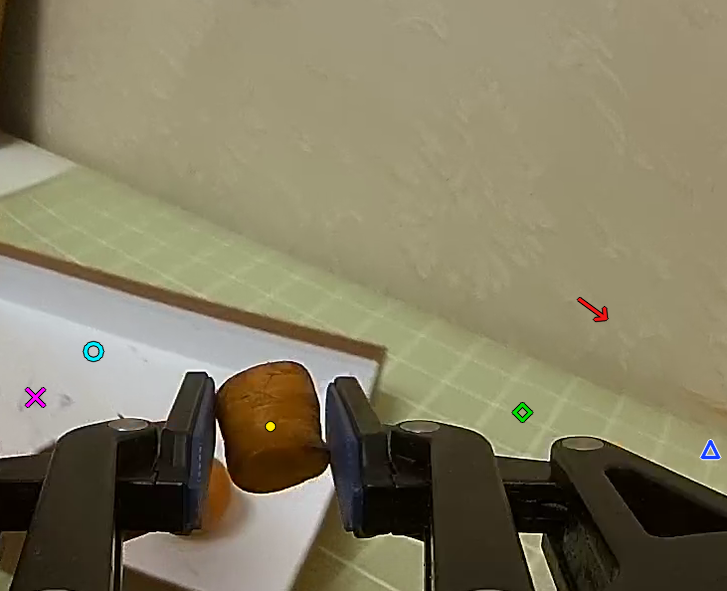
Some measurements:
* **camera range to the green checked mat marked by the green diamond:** 48 centimetres
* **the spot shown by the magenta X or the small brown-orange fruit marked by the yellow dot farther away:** The spot shown by the magenta X
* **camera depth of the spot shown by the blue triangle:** 47 centimetres
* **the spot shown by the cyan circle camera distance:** 46 centimetres
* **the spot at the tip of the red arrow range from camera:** 53 centimetres
